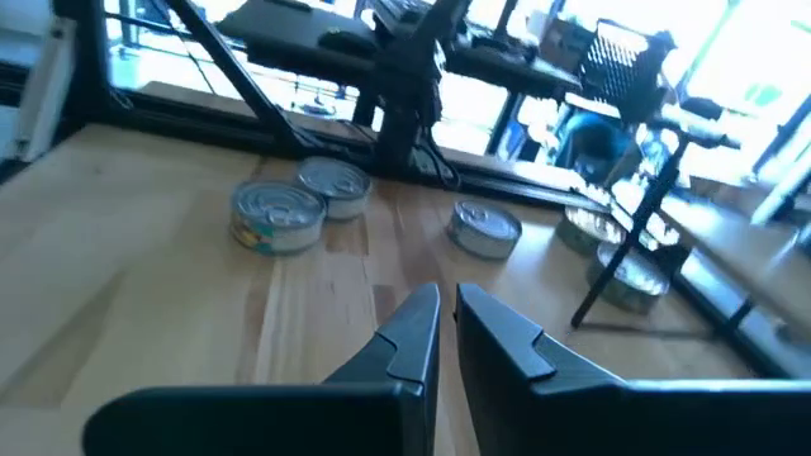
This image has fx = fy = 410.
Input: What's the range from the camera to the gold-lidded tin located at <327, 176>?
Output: Approx. 45.4 cm
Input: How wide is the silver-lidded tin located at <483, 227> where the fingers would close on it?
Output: Approx. 8.0 cm
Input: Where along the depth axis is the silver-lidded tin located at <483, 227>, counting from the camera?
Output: Approx. 46.4 cm
